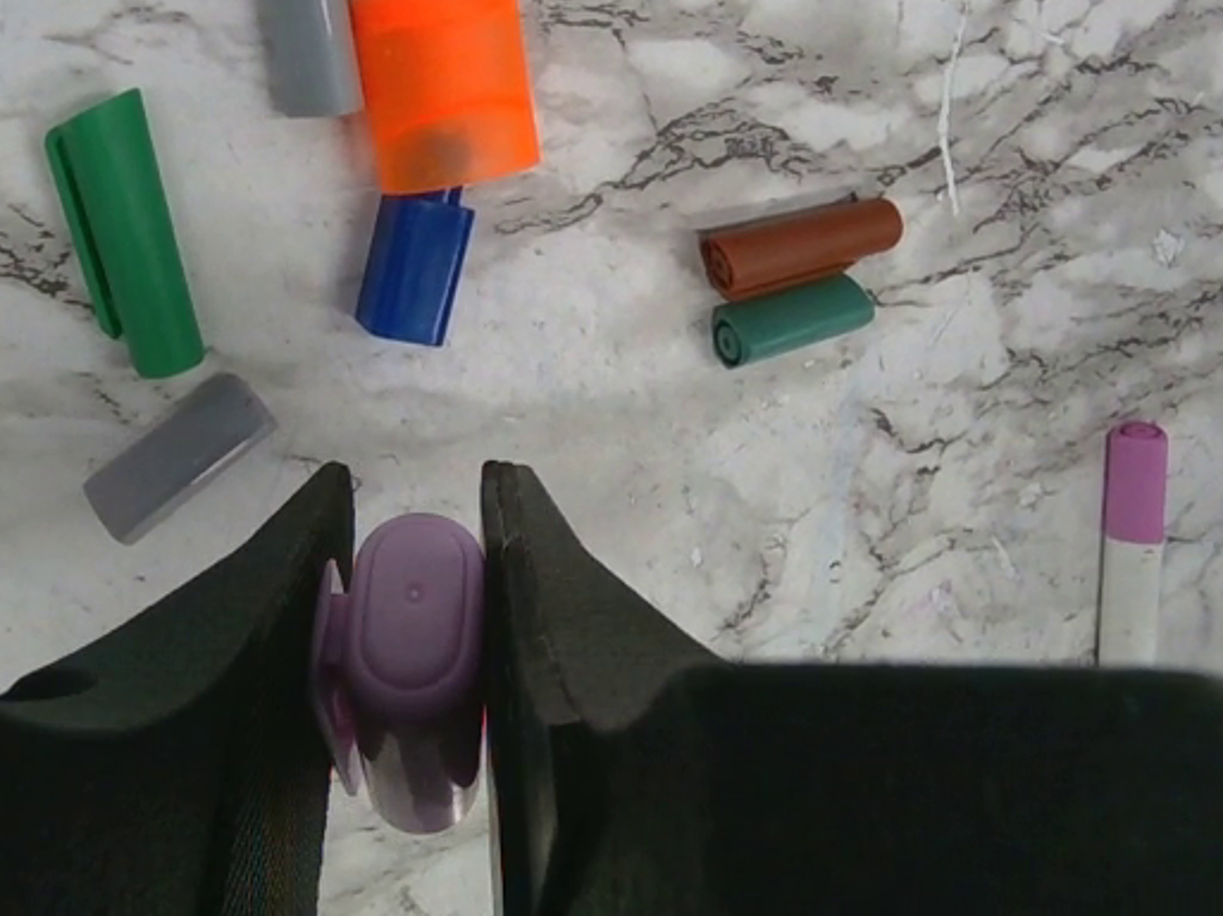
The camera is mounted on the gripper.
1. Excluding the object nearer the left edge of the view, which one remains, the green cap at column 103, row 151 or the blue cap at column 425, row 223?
the blue cap
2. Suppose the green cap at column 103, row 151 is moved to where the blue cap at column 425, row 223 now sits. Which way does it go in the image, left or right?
right
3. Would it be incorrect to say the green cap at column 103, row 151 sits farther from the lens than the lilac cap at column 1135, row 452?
yes
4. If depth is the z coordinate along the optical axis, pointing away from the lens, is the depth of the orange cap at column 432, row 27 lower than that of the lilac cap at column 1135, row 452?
yes
